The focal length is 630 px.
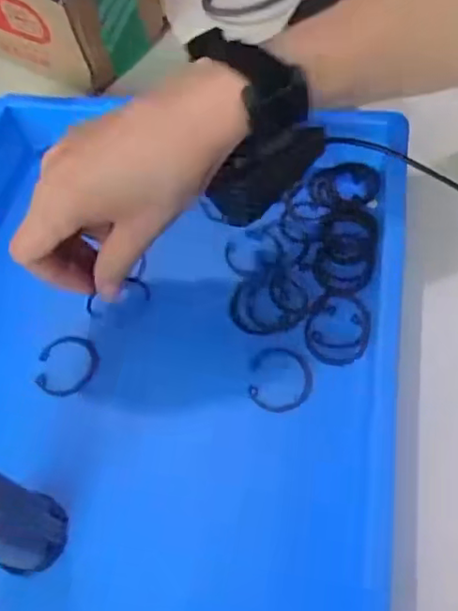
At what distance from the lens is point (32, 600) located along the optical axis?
1.019 feet

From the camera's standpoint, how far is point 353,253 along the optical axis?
0.391m

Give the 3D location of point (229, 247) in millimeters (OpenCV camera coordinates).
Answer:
(0, -38, 397)

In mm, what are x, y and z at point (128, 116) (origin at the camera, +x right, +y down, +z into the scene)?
(-48, -89, 287)

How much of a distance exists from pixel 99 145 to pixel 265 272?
0.139m

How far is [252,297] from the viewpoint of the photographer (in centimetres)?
37.9

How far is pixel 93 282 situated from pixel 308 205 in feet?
0.513

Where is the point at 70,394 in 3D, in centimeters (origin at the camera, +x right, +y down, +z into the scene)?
(-9.0, 5.0, 36.9)

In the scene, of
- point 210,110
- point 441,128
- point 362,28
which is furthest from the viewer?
point 441,128

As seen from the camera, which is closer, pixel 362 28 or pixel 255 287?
pixel 362 28

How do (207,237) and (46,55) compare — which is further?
(46,55)

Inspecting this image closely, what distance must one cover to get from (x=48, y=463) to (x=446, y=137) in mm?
366

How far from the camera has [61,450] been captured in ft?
1.162

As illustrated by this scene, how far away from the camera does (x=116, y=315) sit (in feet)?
1.252

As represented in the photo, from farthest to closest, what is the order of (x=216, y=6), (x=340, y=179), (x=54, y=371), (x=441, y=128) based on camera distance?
(x=216, y=6)
(x=441, y=128)
(x=340, y=179)
(x=54, y=371)

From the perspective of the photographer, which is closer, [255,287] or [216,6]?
[255,287]

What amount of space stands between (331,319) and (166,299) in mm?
100

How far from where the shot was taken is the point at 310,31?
0.320 metres

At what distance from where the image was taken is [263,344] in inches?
14.41

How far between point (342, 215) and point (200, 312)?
0.114 metres

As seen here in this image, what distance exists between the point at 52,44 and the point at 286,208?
0.228 metres

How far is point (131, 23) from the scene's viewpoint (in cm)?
49.6

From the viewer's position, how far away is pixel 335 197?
1.356 feet
